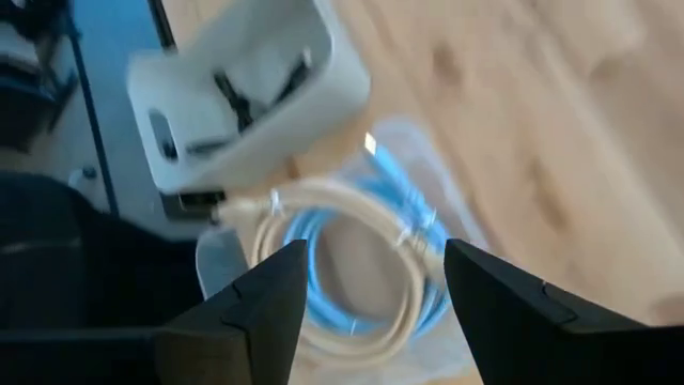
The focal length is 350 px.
Question: How far is the grey tray located at <311, 64> beyond where the jaws currently end, along the gripper axis in mm? Return JSON.
Answer: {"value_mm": 245}

Question: how much sideways and how much vertical for the gripper to target the grey tray located at <311, 64>
I need it in mm. Return JSON. Count right and down as positive.
Answer: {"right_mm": -45, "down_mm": -54}

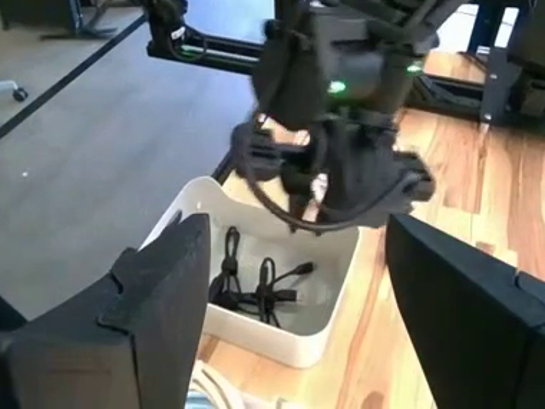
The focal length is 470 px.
Question: How far is the bin located at <253, 337> beyond where the jaws currently end, along the gripper axis in mm? Return JSON.
Answer: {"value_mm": 242}

Question: how much sideways and how much vertical for the gripper to target the bin located at <253, 337>
I need it in mm. Return JSON. Positive means right and down.
Answer: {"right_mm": -18, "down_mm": 253}

